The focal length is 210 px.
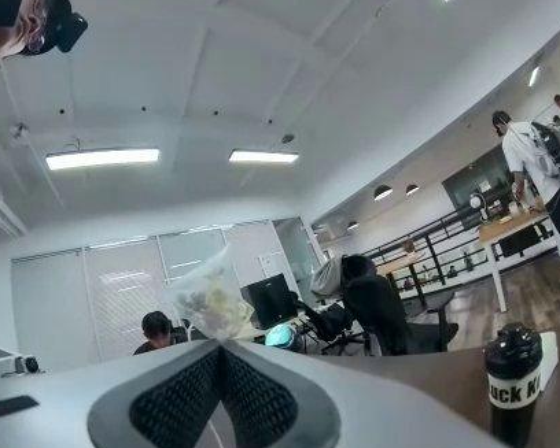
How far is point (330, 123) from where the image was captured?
13.629 ft

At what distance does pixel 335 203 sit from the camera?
14.229 ft

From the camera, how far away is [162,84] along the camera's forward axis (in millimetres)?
2079

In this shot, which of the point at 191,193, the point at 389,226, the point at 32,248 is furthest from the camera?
the point at 389,226

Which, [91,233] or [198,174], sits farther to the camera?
[198,174]

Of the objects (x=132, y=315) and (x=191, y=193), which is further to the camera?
(x=191, y=193)

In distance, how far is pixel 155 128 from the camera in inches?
98.35

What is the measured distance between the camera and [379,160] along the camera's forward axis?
357.3 centimetres

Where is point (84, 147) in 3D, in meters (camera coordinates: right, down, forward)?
(-2.642, -1.178, 2.011)

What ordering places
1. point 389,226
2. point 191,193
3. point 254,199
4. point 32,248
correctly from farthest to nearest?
1. point 389,226
2. point 254,199
3. point 191,193
4. point 32,248

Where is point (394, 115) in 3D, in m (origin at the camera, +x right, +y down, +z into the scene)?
(1.954, -1.770, 3.228)

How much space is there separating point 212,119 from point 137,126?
3.753 ft

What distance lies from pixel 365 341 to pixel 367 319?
0.798 ft

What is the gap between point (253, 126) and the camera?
3.505m

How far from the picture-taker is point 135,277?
2306mm

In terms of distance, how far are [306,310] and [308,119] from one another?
3.336m

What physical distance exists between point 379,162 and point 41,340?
18.588 ft

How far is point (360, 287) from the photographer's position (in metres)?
1.217

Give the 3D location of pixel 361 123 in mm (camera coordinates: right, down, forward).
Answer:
(1533, -1799, 3670)

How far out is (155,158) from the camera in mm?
2040

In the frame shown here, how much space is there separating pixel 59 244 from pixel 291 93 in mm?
4234

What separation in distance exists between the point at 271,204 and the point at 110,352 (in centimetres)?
384.6

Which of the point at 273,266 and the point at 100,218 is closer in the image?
the point at 100,218
